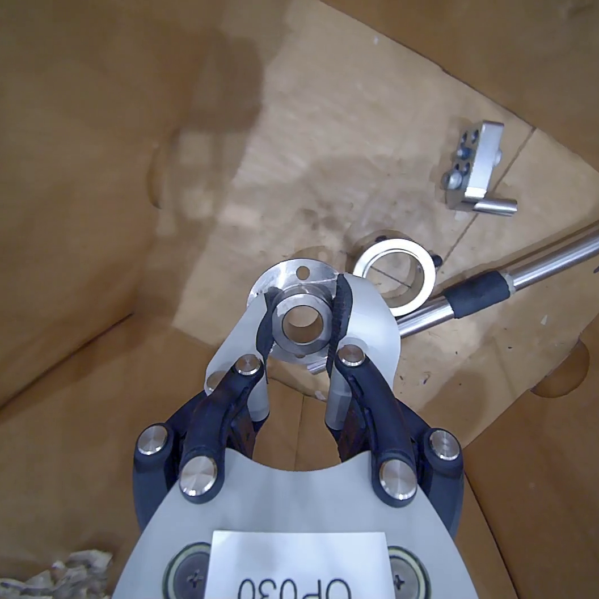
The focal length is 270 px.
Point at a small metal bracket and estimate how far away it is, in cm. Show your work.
Location: (475, 168)
Endpoints: (468, 129), (482, 212)
Span in the image = sqrt((482 - 468)**2 + (212 - 129)**2) = 84 px
Real span ~ 4.2 cm
Distance = focal length * real span / span in the image = 270 * 4.2 / 84 = 13.5 cm
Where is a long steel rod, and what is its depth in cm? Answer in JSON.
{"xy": [557, 261], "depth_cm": 14.5}
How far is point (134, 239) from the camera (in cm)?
15.5
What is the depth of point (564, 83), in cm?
9.2
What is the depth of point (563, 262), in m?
0.144
